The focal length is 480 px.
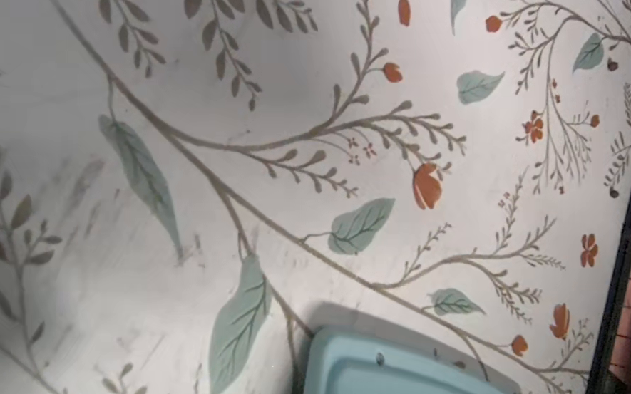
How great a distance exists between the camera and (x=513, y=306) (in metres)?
0.213

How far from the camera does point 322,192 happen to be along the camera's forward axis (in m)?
0.160

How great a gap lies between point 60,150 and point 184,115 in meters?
0.033

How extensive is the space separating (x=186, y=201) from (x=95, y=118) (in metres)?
0.031

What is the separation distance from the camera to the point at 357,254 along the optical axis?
0.168m

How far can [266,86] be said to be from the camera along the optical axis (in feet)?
0.490

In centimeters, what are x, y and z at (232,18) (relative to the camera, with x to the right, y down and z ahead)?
(-2.5, -5.0, 14.4)

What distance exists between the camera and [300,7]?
0.157 m

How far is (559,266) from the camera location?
0.232m

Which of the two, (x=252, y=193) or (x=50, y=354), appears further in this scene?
(x=252, y=193)

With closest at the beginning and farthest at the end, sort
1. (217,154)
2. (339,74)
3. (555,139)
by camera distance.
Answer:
(217,154)
(339,74)
(555,139)

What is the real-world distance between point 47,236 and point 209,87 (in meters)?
0.057

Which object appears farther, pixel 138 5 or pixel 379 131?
pixel 379 131

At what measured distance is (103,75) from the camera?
124 mm

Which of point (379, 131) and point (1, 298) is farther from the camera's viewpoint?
point (379, 131)

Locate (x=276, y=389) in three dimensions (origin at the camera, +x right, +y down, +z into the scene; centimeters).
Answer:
(-1.2, 5.6, 15.0)

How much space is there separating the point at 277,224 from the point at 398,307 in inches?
2.30

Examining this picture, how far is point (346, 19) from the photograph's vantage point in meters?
0.166

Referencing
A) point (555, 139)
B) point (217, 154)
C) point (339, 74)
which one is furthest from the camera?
point (555, 139)

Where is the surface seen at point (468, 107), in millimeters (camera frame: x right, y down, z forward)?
(63, -35, 199)

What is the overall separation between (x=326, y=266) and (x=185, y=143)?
0.197ft

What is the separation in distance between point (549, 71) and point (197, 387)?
0.666 ft

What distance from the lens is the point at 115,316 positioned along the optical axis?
0.125 metres
